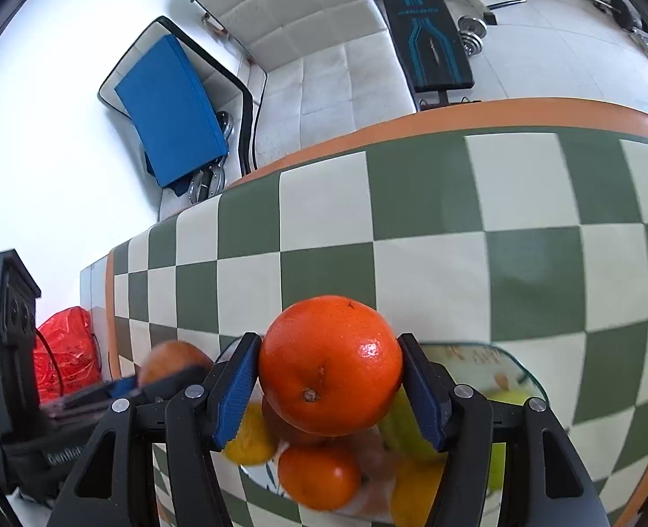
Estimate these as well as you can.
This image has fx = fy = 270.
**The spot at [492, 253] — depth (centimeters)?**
roughly 15.5 centimeters

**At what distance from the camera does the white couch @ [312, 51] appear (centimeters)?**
roughly 61.2 centimeters

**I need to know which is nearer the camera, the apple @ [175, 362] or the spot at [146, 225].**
the apple @ [175, 362]

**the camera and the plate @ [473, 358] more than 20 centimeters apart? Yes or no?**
no

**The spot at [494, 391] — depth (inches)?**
roughly 5.1 inches

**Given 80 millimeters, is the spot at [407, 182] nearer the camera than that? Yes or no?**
no

